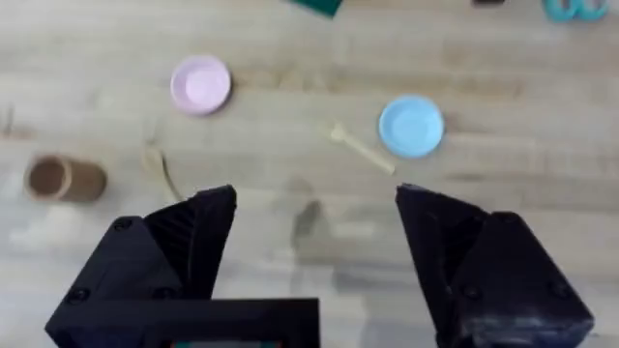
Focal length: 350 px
Quick check: width of the pink plate located at (200, 83)?
Answer:
8.0 centimeters
Does the width of the blue plate located at (411, 125) exceed 20 centimeters?
Answer:
no
Tell me how far into the scene the blue plate located at (411, 125) sits, measured from the camera.
Answer:
45.2 centimeters
